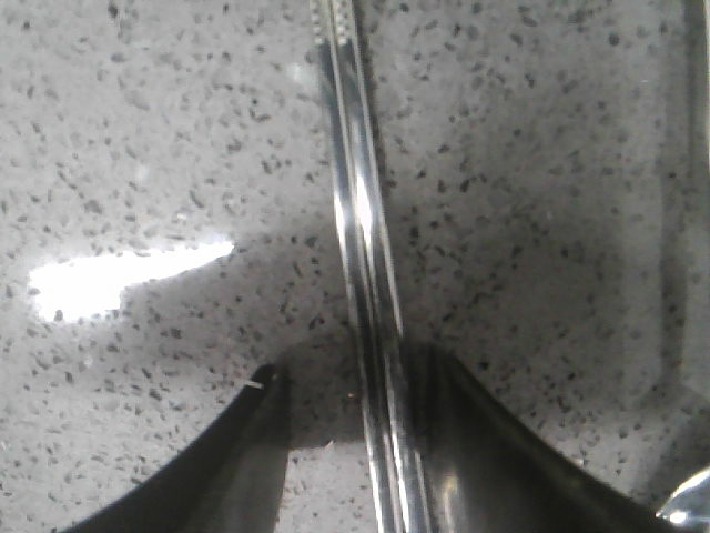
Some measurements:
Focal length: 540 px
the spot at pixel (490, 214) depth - 11.6 centimeters
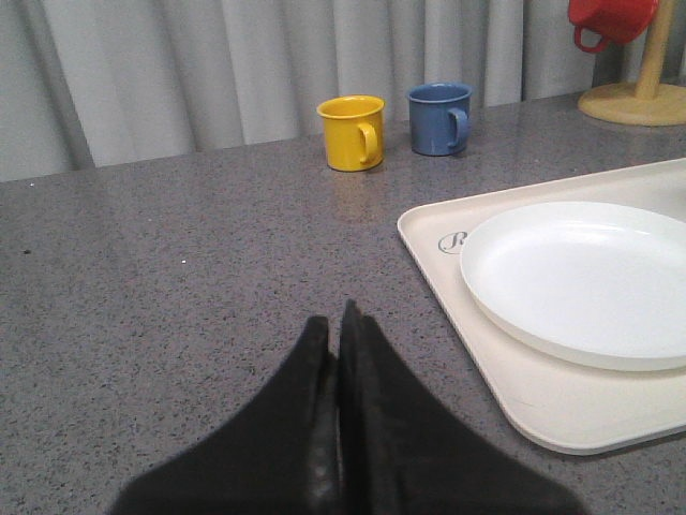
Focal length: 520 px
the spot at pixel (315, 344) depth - 10.5 centimeters
